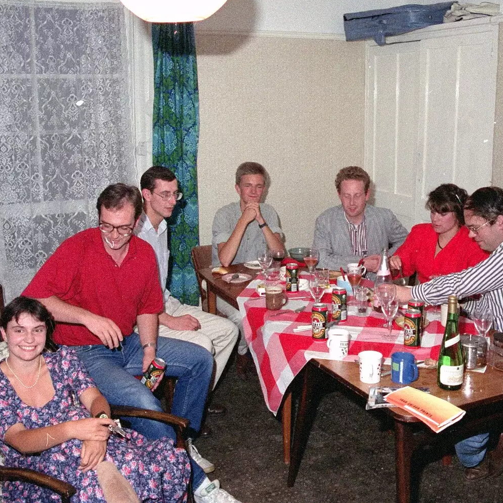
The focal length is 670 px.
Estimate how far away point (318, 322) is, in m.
2.646
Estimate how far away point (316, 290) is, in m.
3.021
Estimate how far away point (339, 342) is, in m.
2.461
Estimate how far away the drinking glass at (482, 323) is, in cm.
241.2
